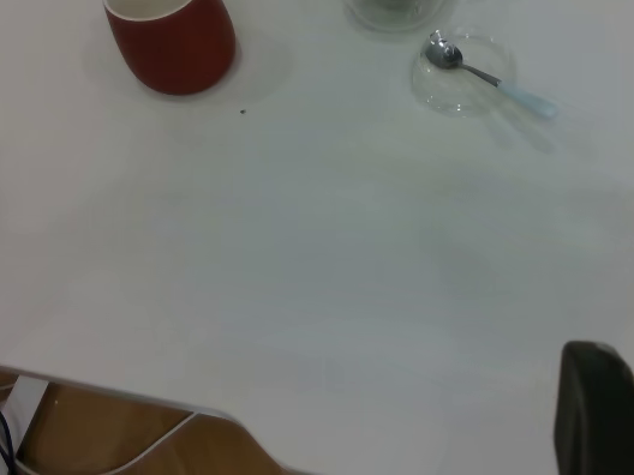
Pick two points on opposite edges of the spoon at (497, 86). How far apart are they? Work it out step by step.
Real size ~ 11.8 cm
Endpoints: (427, 42), (547, 118)
Apparent size = sqrt((547 - 427)**2 + (118 - 42)**2) = 142 px
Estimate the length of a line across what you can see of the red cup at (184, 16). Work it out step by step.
Real size ~ 8.6 cm
Endpoints: (118, 43), (222, 2)
Apparent size = sqrt((222 - 118)**2 + (43 - 2)**2) = 112 px
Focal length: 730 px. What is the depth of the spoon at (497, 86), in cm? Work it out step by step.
Depth = focal length * real size / apparent size = 730 * 11.8 / 142 = 60.7 cm
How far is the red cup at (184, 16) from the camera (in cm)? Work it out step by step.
Depth = focal length * real size / apparent size = 730 * 8.6 / 112 = 56.1 cm
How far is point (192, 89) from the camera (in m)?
0.60
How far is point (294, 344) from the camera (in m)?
0.48
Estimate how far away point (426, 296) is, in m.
0.49
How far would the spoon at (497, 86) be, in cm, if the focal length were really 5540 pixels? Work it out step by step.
Depth = focal length * real size / apparent size = 5540 * 11.8 / 142 = 460.4 cm
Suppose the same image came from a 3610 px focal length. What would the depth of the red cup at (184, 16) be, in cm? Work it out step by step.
Depth = focal length * real size / apparent size = 3610 * 8.6 / 112 = 277.2 cm
